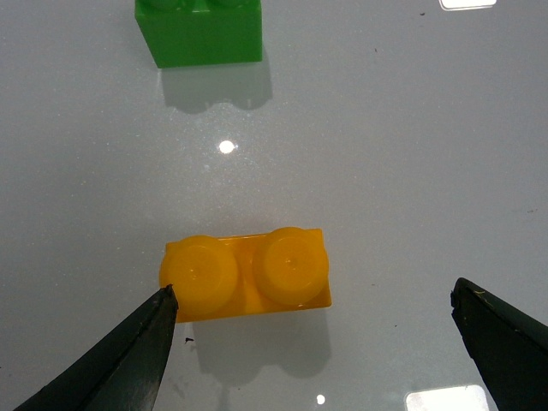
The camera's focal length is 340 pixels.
The Euclidean distance from the gripper fingertips to the yellow block near (247, 274) is 1.1 in.
The Euclidean distance from the gripper fingertips to the green brick near (199, 32) is 5.9 in.
